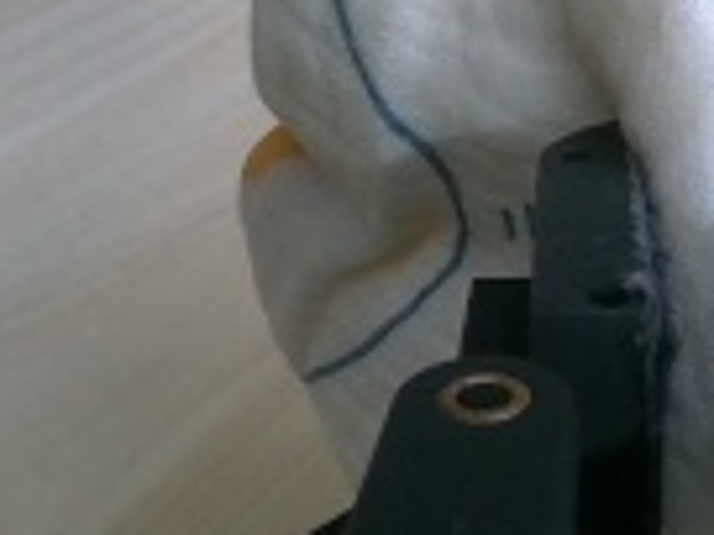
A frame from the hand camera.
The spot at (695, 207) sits 9.0 cm from the camera.
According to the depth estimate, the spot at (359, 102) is 12.6 cm from the camera.
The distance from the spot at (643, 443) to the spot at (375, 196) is 6.7 cm.
